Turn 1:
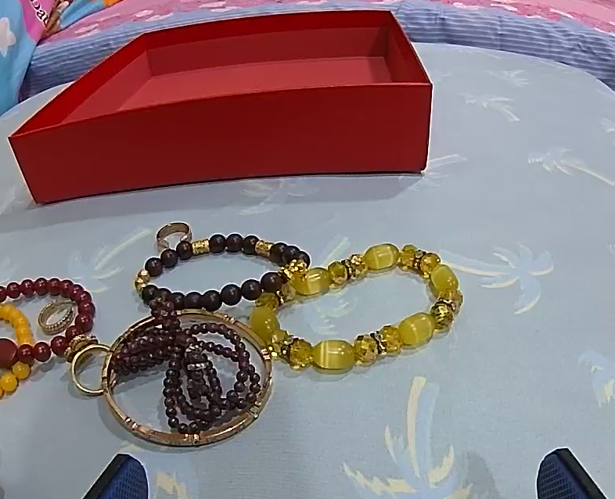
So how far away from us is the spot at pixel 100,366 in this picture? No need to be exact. I'd say 17 cm.
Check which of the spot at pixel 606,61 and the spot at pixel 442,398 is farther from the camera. The spot at pixel 606,61 is further away.
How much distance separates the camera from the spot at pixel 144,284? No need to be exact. It's about 20 cm away.
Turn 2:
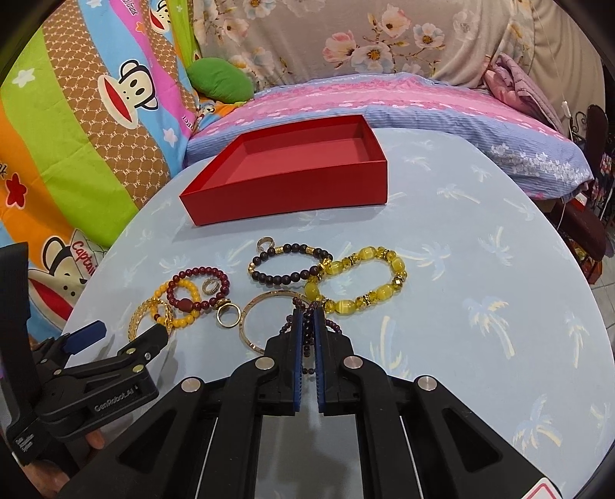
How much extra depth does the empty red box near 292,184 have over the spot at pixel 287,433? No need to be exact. 12 cm.
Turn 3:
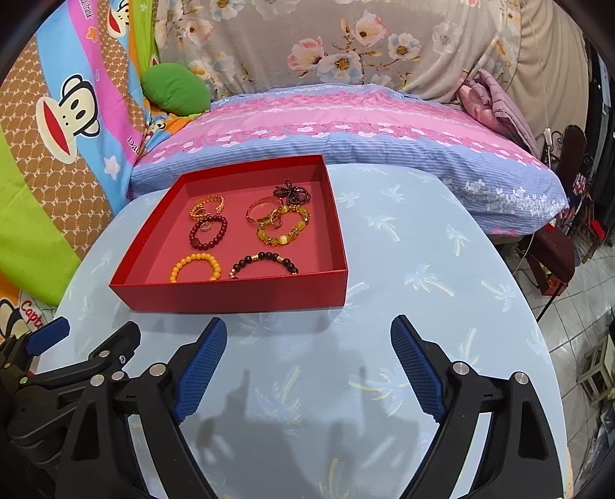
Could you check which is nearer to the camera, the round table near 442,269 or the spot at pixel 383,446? The spot at pixel 383,446 is nearer the lens.
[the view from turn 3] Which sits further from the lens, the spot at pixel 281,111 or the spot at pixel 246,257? It's the spot at pixel 281,111.
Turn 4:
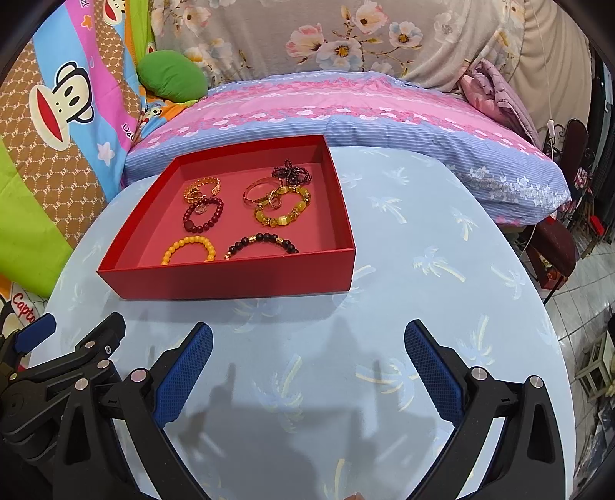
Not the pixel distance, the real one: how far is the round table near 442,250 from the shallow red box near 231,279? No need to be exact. It comes to 20 cm.
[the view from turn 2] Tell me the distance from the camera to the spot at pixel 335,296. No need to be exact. It's about 18 cm away.
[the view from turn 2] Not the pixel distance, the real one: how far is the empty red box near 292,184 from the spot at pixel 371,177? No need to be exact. Straight line: 8 cm.
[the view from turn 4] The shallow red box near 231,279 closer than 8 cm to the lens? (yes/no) no
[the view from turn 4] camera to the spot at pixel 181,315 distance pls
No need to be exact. The depth is 19 cm.
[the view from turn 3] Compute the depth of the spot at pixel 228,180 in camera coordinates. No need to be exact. The depth is 36 cm.
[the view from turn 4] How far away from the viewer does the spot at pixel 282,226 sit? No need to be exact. About 26 cm.
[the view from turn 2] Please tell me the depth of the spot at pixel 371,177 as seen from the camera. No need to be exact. About 22 cm.
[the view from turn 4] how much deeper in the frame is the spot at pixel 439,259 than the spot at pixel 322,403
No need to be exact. The spot at pixel 439,259 is 7 cm farther back.
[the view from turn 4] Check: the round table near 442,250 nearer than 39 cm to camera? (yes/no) yes
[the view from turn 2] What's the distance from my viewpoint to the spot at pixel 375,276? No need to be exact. About 18 cm from the camera.
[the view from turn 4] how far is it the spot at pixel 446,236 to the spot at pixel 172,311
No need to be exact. Estimated: 29 cm.
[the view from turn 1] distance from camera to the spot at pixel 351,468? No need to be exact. About 13 cm from the camera.
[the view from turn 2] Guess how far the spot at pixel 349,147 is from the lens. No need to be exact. 37 cm or so.
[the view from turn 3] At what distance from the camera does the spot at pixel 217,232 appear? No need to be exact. It's about 30 cm away.
